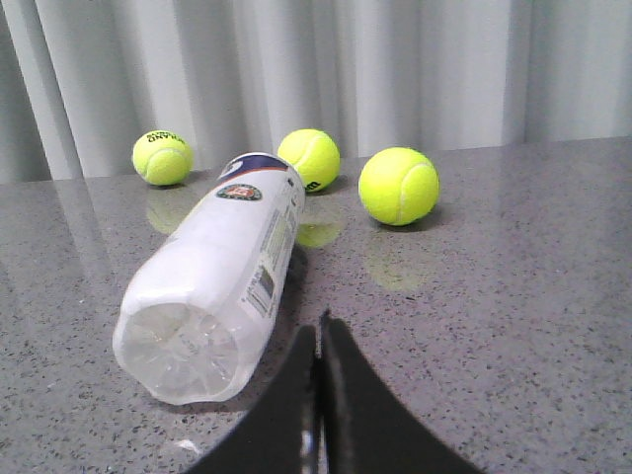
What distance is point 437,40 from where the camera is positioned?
60.4 cm

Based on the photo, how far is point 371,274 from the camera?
348mm

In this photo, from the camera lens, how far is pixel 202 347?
221 millimetres

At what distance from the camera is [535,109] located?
2.076 ft

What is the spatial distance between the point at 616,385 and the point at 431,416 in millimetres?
89

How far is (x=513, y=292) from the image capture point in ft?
1.01

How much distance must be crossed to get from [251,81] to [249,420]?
61.6cm

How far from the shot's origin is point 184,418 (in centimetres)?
23.6

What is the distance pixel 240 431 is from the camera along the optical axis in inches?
2.83

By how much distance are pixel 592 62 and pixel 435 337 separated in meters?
0.49

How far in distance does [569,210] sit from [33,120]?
672mm

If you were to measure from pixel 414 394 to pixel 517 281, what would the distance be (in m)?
0.13

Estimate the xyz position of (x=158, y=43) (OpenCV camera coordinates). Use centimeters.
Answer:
(-19.2, -22.6, 61.0)

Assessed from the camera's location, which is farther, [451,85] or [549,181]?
[451,85]

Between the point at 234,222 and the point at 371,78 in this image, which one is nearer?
the point at 234,222

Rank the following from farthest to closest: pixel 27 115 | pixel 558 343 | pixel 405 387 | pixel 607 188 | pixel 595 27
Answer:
pixel 27 115 → pixel 595 27 → pixel 607 188 → pixel 558 343 → pixel 405 387

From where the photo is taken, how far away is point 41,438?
23.0 cm

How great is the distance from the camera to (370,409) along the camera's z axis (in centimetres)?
7.7

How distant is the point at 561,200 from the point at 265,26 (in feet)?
1.28

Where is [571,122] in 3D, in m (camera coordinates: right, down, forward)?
(0.331, -0.132, 0.628)

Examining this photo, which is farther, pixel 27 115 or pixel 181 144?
pixel 27 115

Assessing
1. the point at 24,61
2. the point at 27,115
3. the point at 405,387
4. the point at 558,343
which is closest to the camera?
the point at 405,387

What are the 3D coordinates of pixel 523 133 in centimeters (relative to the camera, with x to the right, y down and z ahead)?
(27.7, -12.1, 64.3)
